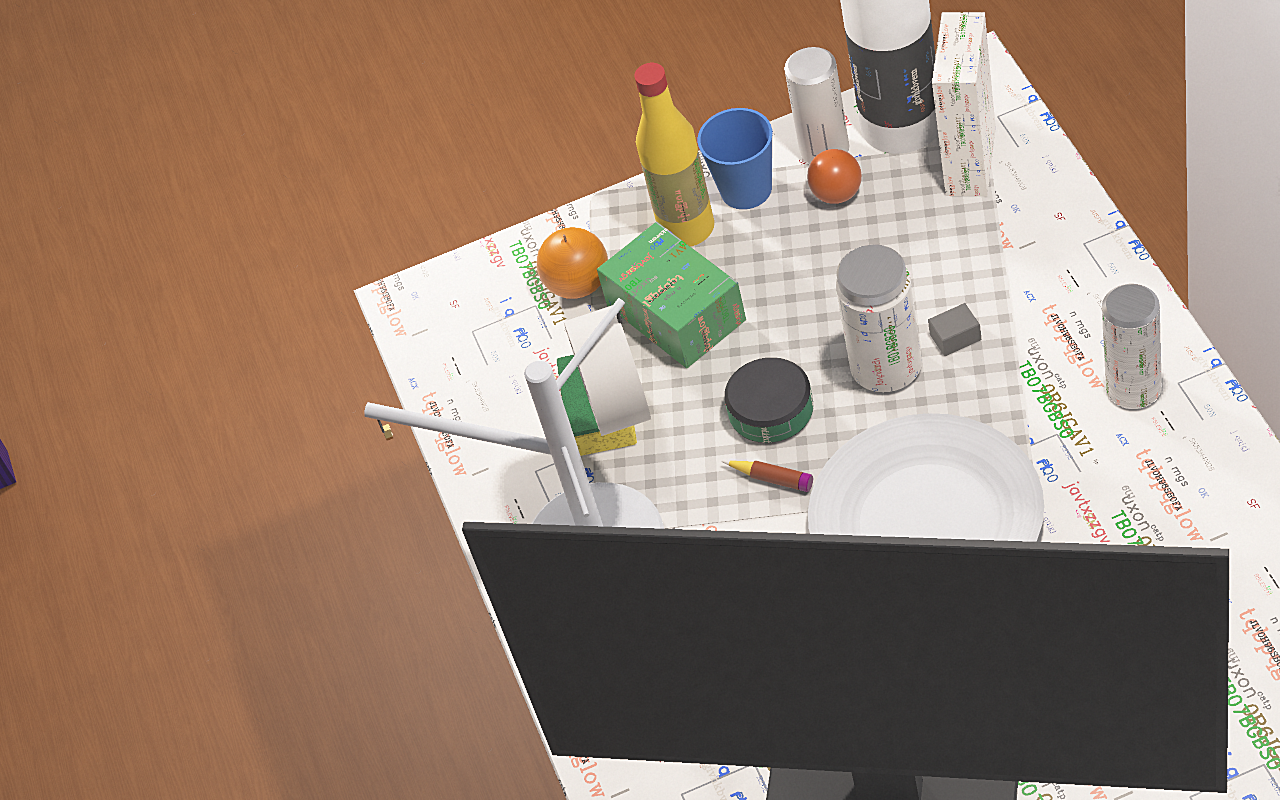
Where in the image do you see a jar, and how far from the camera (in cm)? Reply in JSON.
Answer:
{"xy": [878, 318], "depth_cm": 250.2}

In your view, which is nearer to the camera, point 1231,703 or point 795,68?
point 1231,703

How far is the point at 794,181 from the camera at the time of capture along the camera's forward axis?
9.142 ft

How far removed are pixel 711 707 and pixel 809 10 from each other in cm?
186.5

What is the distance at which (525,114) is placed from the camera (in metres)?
3.843

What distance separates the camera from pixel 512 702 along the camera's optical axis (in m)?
3.247

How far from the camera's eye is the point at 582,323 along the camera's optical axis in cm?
239.7

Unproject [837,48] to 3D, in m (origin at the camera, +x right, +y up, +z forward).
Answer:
(0.285, 0.508, 3.815)

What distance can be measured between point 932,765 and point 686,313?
59.2 centimetres

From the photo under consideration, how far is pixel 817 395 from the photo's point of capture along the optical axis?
2.613 meters

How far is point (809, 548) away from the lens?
198.8 cm

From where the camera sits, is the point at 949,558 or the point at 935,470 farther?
the point at 935,470

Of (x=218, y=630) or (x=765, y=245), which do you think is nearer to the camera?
(x=765, y=245)

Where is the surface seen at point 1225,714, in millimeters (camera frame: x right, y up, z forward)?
(463, -249, 2091)

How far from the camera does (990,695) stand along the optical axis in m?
2.122

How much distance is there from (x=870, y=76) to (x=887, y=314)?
12.64 inches

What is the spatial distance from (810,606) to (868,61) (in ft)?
2.666

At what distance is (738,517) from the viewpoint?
254.2 cm
